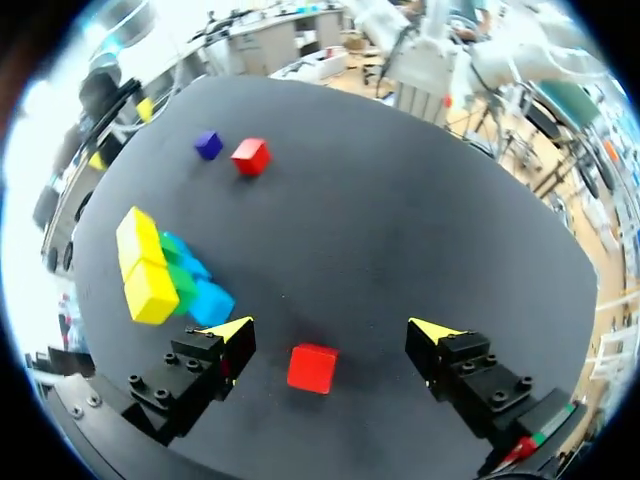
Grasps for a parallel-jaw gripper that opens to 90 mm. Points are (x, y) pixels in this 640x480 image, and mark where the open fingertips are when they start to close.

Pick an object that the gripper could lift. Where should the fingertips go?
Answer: [[237, 187], [278, 141]]

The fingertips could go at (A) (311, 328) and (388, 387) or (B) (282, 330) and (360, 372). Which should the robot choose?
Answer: B

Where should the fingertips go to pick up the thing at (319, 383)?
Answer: [[284, 355], [348, 371]]

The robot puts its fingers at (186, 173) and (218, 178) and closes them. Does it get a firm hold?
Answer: No

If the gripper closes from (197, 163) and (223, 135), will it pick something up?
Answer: Yes

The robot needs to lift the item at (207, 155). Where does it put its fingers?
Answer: [[198, 160], [223, 137]]

